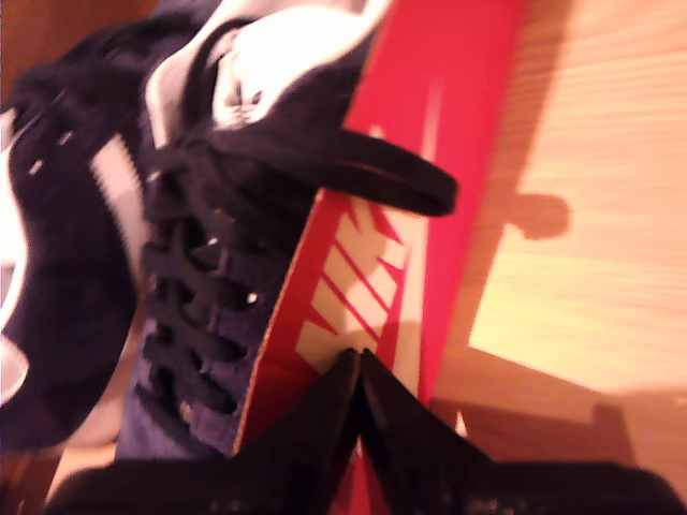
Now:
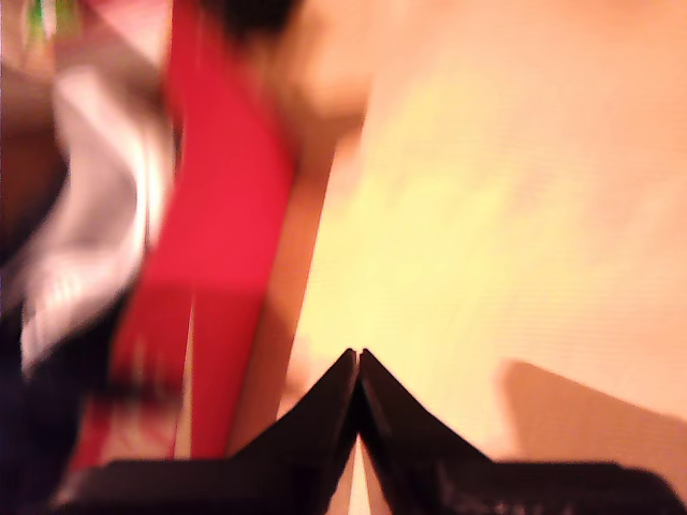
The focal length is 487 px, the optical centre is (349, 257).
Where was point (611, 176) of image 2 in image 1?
out of view
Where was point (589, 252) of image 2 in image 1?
out of view
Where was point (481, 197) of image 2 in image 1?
out of view
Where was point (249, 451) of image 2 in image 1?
on the gripper
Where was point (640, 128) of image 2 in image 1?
out of view
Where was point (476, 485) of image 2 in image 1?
on the gripper
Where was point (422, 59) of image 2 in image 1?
out of view
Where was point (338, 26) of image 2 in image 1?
out of view
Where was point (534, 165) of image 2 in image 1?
out of view
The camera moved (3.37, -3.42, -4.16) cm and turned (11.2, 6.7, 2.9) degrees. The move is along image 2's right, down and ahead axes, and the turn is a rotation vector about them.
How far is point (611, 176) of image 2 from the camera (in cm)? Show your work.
In image 1: out of view, so can't triangulate
Estimated depth ≈ 22.4 cm
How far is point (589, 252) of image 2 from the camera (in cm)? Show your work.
In image 1: out of view, so can't triangulate
Estimated depth ≈ 21.3 cm
